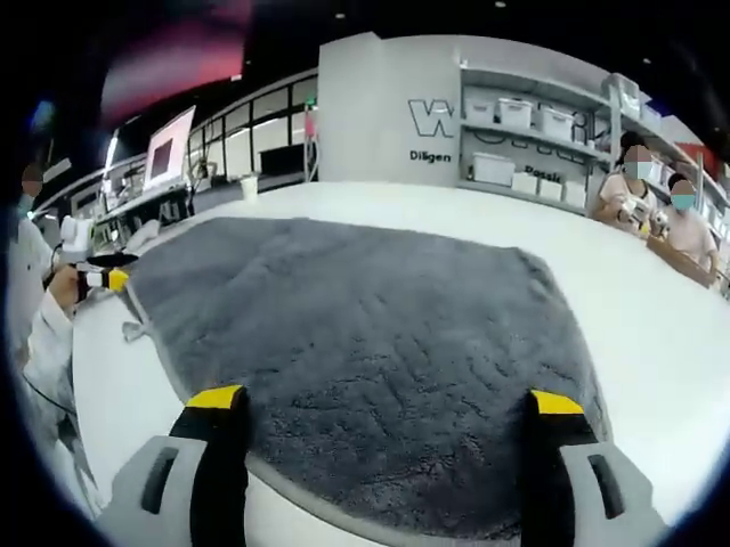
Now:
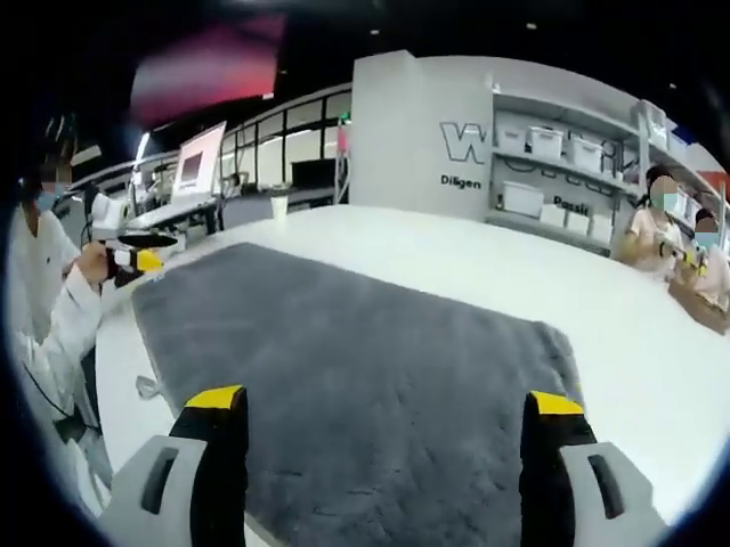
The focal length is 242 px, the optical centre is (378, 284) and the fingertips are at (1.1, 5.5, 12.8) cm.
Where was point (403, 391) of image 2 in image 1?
[385, 297]
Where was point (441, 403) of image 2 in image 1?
[426, 305]
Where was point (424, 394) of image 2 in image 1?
[407, 298]
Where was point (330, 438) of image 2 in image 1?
[314, 332]
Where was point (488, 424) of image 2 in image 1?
[476, 317]
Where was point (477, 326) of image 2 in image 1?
[455, 251]
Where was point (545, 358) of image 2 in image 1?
[524, 271]
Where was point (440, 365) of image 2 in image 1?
[421, 279]
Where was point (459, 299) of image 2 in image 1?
[435, 233]
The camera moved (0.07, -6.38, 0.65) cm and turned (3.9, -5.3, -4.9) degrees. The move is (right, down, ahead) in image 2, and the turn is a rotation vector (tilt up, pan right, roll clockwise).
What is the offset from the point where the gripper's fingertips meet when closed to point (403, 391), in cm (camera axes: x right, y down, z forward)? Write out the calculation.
In image 1: (385, 297)
Lens distortion: too large to triangulate
Depth ≈ 18.4 cm
Right of the camera ≈ 2.0 cm
Down from the camera ≈ 8.8 cm
From the fingertips = (right, down, depth) − fingertips = (2.0, 8.8, 18.4) − (1.1, 5.5, 12.8) = (0.9, 3.3, 5.6) cm
Between the fingers? no
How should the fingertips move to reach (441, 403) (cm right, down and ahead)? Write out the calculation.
In image 1: (426, 305)
Lens distortion: too large to triangulate
Depth ≈ 17.1 cm
Right of the camera ≈ 5.1 cm
Down from the camera ≈ 9.6 cm
From the fingertips = (right, down, depth) − fingertips = (5.1, 9.6, 17.1) − (1.1, 5.5, 12.8) = (4.0, 4.1, 4.3) cm
Between the fingers? no
